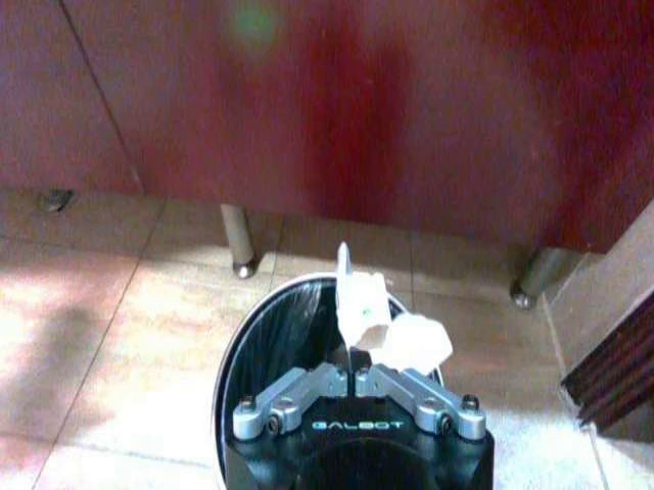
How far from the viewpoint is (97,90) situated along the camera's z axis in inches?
17.18

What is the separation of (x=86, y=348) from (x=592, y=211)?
0.893 meters

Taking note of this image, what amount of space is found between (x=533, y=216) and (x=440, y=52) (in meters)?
0.252

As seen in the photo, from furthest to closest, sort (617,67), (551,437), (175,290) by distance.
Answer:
(175,290) → (551,437) → (617,67)

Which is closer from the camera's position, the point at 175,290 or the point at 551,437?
the point at 551,437

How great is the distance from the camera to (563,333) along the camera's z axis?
2.026 feet

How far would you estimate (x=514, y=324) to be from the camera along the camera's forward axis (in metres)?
0.687

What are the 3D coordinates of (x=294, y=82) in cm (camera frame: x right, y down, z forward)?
(-4.2, -15.4, 40.3)

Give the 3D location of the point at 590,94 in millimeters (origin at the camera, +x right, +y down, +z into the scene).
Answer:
(294, -133, 372)

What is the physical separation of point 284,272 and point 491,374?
0.450 metres

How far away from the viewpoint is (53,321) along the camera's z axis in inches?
26.76

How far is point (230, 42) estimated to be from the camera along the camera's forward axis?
1.254ft

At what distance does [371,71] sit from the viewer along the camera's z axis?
1.262 ft

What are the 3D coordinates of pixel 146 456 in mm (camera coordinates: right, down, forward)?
(-312, 264, 564)

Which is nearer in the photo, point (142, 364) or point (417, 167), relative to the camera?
point (417, 167)

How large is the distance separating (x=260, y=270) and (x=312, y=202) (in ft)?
0.906

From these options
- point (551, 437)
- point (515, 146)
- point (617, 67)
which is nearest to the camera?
point (617, 67)

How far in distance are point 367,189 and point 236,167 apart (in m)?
0.196

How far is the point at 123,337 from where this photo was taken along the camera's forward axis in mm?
665

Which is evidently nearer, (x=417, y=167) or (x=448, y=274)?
(x=417, y=167)

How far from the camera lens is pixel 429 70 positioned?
37.6 centimetres

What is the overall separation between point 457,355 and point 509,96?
40.3 centimetres

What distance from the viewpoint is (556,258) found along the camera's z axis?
59.2 cm
